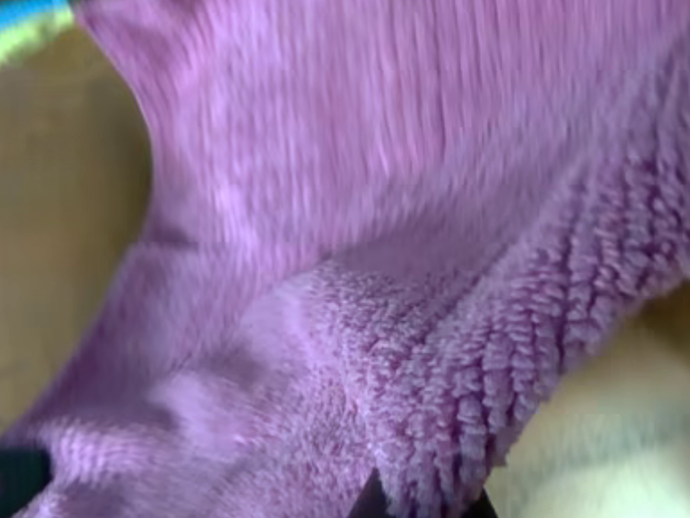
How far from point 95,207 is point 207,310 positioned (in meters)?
0.18

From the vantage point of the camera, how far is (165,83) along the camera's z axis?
0.29 metres

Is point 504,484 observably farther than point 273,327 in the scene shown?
No

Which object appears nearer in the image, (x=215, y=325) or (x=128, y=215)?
(x=215, y=325)

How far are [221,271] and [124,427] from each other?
0.240ft

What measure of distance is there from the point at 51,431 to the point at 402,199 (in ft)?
0.59

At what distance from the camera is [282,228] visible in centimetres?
23.5

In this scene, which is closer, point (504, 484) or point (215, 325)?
point (504, 484)

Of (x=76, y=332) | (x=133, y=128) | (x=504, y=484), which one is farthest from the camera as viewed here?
(x=76, y=332)

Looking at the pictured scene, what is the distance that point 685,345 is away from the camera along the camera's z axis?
0.13 m

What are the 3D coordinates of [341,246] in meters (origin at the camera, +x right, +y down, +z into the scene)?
(-0.001, -0.004, 0.211)

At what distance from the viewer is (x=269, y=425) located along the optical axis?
0.21 m

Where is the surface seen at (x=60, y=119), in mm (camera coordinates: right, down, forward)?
(-199, -99, 441)

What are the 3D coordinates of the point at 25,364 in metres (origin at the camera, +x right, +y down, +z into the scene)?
(-0.250, 0.085, 0.493)

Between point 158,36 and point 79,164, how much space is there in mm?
162

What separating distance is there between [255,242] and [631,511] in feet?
0.55

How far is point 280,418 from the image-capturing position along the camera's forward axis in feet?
0.67

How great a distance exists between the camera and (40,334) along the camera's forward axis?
468 millimetres

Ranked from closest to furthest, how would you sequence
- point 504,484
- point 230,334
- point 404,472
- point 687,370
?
point 404,472
point 687,370
point 504,484
point 230,334

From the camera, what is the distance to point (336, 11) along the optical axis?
0.701 ft

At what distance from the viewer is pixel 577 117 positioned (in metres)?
0.15

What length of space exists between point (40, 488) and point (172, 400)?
0.06 meters

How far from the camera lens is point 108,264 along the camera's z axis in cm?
37.7
